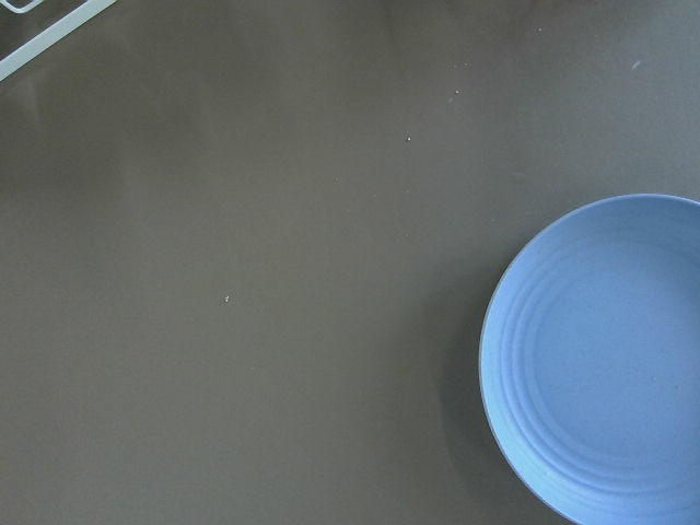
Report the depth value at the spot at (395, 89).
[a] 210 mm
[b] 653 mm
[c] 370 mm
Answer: c
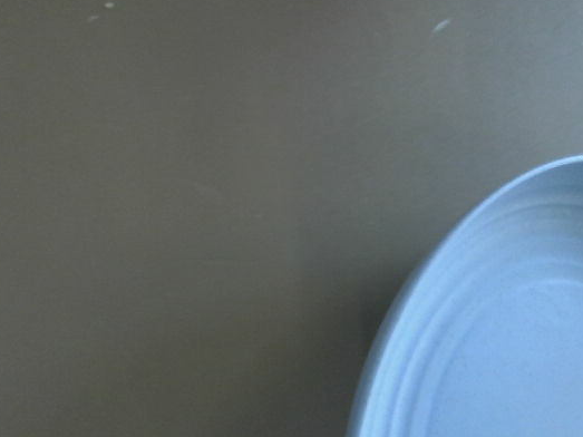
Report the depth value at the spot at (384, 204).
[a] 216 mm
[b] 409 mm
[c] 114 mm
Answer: a
